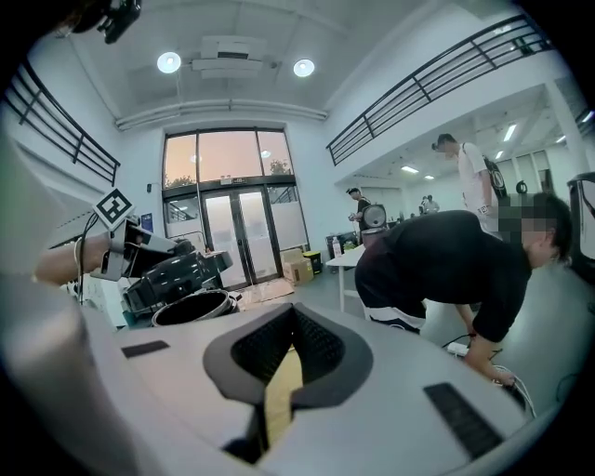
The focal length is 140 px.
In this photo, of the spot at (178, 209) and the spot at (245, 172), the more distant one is the spot at (245, 172).
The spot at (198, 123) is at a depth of 2.6 m.
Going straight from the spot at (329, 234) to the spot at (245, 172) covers 2.8 m.
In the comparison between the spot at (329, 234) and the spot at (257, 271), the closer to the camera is the spot at (257, 271).
